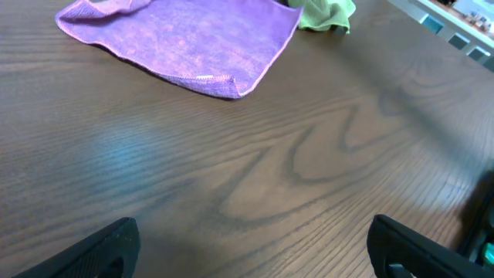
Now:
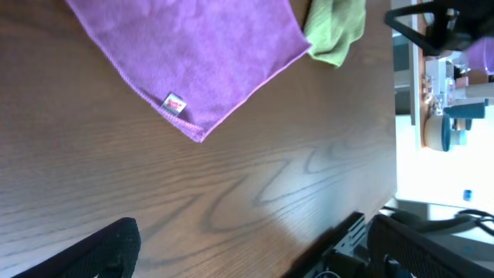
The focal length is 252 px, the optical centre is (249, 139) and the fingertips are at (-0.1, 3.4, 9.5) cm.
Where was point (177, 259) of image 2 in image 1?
[276, 217]
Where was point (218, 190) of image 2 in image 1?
[287, 142]
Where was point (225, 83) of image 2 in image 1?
[242, 62]
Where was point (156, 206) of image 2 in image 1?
[223, 163]
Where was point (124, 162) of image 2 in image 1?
[174, 130]
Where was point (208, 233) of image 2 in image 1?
[302, 185]
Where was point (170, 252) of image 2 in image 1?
[263, 209]
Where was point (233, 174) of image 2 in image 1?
[296, 126]
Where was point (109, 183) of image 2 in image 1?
[167, 147]
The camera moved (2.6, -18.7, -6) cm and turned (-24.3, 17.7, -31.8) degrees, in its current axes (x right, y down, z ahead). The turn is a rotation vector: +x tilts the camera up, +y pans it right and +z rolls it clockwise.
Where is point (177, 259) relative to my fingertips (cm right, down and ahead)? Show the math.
Same point in image 1: (276, 217)
Lens distortion: small
Corrected for the turn = (276, 217) rotated by (24.3, -17.7, 31.8) degrees = (185, 94)
Disparity in y = 94 − 259 = -165 px
Pixels from centre = 94 − 139 = -45 px
Depth = (focal length × move down − pixels from centre × move ahead) ÷ disparity = (252 × (-18.7) − (-45) × (-6)) ÷ (-165) = (-4712.4 − 270) ÷ (-165) = -4982.4 ÷ (-165) = 30.2 cm
Right of the camera ≈ -8.7 cm
Down from the camera ≈ 14.6 cm
Offset = (right, down, depth) − fingertips = (-8.7, 14.6, 30.2) − (-0.1, 3.4, 9.5) = (-8.6, 11.2, 20.7) cm
Between the fingers? no
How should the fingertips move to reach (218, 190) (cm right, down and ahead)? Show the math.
Same point in image 1: (287, 142)
Lens distortion: small
Corrected for the turn = (287, 142) rotated by (24.3, -17.7, 31.8) degrees = (235, 33)
Disparity in y = 33 − 190 = -157 px
Pixels from centre = 33 − 139 = -106 px
Depth = (focal length × move down − pixels from centre × move ahead) ÷ disparity = (252 × (-18.7) − (-106) × (-6)) ÷ (-157) = (-4712.4 − 636) ÷ (-157) = -5348.4 ÷ (-157) = 34.1 cm
Right of the camera = (x − centre x) × depth ÷ focal length = (218 − 249) × 34.1 ÷ 252 = -4.2 cm
Down from the camera = (y − centre y) × depth ÷ focal length = (190 − 139) × 34.1 ÷ 252 = 6.9 cm
Offset = (right, down, depth) − fingertips = (-4.2, 6.9, 34.1) − (-0.1, 3.4, 9.5) = (-4.1, 3.5, 24.6) cm
Between the fingers? no
